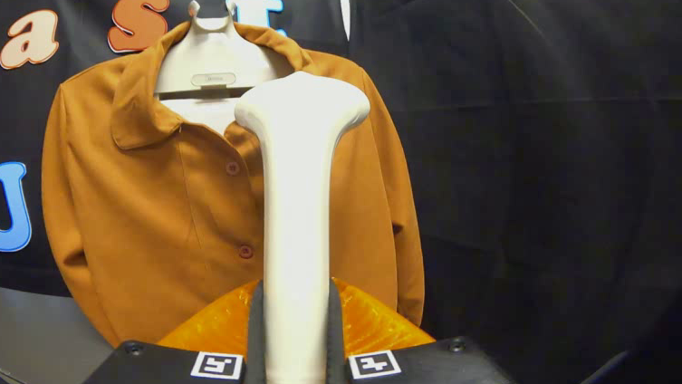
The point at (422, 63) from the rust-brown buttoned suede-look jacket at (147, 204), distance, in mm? Roughly 822 mm.
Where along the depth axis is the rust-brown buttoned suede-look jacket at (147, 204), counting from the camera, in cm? 25.3 cm, roughly.
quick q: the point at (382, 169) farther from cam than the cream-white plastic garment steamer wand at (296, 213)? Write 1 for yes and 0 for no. 1
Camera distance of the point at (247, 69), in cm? Its depth is about 30.7 cm.
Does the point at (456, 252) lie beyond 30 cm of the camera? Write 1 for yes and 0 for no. 1
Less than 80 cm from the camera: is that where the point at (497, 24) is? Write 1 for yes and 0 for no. 1
